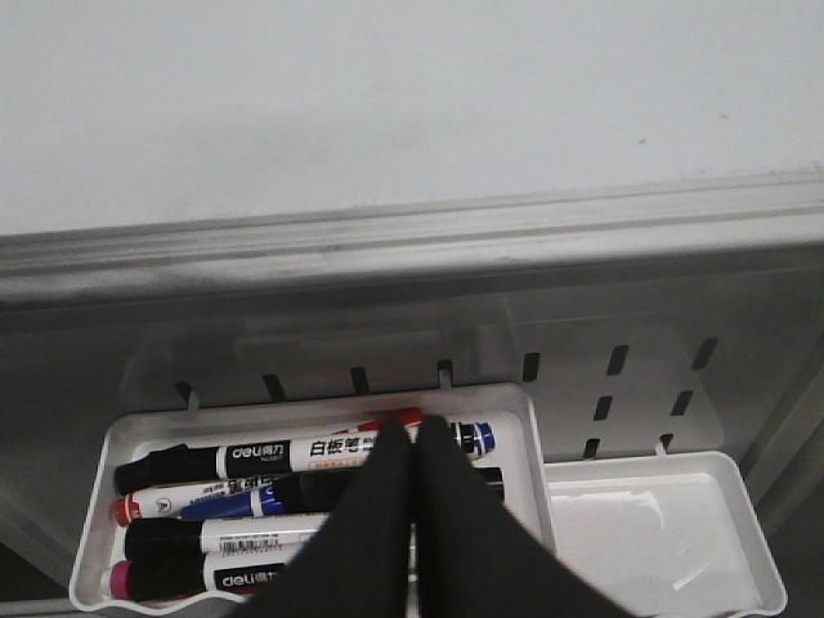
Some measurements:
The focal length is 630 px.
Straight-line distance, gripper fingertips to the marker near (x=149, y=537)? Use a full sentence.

The distance from the fingertips to the marker near (x=149, y=537) is 19.9 cm.

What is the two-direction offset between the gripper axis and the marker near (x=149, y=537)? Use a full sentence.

The in-plane displacement from the gripper axis to the marker near (x=149, y=537) amounts to 11.1 cm to the left and 11.8 cm down.

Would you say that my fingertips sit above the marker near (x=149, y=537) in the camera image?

Yes.

